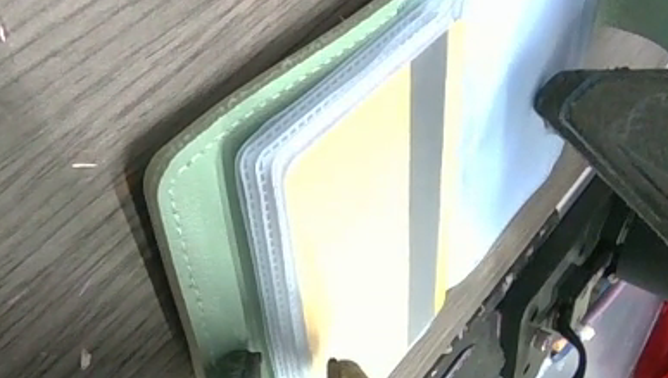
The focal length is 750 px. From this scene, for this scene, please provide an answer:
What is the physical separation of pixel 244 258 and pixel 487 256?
14.3 centimetres

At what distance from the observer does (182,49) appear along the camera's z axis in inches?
4.25

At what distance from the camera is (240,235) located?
121 millimetres

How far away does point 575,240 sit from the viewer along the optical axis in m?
0.30

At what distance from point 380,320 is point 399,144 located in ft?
0.15

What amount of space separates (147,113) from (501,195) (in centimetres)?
13.4

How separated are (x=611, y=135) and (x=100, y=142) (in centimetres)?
12.6

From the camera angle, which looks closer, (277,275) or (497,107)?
(277,275)

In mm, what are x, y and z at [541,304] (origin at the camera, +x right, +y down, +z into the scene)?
(82, 46, 295)

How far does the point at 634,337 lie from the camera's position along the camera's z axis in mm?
631

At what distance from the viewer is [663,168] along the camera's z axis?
0.18m

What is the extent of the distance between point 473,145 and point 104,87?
4.16 inches

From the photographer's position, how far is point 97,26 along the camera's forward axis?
0.312 ft

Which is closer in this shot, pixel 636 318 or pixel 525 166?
pixel 525 166

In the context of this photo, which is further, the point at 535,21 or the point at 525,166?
the point at 525,166

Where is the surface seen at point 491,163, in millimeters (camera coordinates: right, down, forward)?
(41, -6, 199)

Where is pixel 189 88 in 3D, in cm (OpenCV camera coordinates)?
(-2.2, -1.5, 11.2)

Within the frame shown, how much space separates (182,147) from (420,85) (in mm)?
57

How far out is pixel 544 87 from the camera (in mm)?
206

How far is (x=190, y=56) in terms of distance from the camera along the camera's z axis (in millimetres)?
110

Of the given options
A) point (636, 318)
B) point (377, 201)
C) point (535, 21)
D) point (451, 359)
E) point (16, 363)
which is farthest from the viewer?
point (636, 318)

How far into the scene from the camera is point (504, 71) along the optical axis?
18.2cm

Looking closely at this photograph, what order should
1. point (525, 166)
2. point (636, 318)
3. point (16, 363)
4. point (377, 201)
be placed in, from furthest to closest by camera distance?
point (636, 318), point (525, 166), point (377, 201), point (16, 363)
